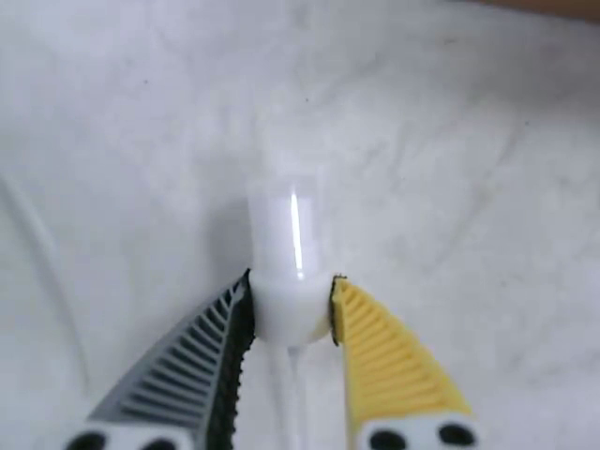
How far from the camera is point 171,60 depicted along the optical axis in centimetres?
12.4

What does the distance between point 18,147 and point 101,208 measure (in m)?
0.028

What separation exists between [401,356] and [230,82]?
0.296ft

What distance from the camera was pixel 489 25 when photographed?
0.444 feet

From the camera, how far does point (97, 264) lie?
0.412 ft

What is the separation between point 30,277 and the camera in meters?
0.123

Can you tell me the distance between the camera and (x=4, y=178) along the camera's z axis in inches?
4.74

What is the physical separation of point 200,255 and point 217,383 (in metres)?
0.052

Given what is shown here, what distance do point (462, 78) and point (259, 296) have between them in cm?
9.4

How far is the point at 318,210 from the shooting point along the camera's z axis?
13.1cm

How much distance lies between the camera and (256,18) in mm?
127

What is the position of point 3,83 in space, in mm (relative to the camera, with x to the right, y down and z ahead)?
(-84, -40, 119)

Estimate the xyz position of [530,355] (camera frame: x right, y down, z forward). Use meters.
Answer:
(0.078, 0.044, 0.144)

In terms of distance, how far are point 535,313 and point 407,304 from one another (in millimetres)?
45

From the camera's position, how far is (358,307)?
0.359ft

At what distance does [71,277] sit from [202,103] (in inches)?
2.52

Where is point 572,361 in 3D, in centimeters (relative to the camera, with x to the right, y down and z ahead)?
(9.4, 4.7, 14.7)

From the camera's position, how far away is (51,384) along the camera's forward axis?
0.413ft
